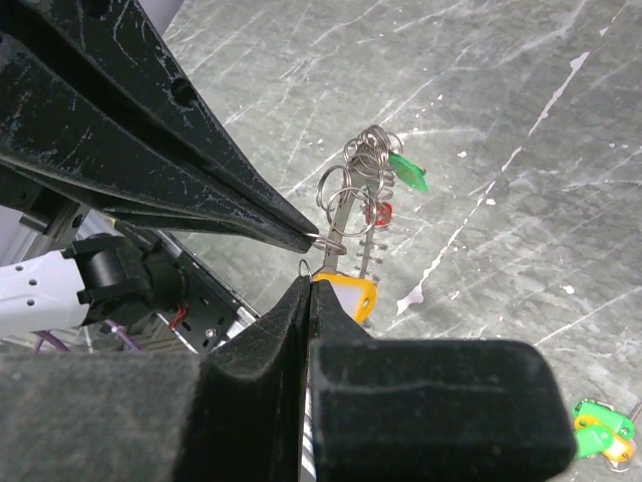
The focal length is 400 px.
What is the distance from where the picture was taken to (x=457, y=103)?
42.8 centimetres

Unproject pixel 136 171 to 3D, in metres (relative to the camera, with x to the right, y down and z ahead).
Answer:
(-0.052, -0.018, 0.107)

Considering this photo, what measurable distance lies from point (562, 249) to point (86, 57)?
1.348ft

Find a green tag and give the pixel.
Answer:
(405,171)

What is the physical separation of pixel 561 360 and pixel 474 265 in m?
0.118

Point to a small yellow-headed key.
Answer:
(346,294)

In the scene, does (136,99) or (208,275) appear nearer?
(136,99)

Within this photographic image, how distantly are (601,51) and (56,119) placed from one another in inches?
18.78

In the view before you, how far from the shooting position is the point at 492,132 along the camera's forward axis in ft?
1.358

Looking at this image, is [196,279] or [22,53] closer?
[22,53]

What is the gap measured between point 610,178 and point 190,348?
0.504m

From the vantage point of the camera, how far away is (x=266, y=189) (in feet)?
0.463

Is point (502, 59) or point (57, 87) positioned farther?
point (502, 59)

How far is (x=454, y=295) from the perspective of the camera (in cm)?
40.8

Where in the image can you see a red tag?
(382, 213)

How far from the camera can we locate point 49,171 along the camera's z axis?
89 millimetres

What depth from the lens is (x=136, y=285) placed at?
39.6 centimetres

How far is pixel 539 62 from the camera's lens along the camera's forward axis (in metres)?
0.406

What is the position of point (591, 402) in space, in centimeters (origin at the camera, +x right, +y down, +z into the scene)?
(24.2, 15.1, 35.9)

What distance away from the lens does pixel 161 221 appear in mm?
158
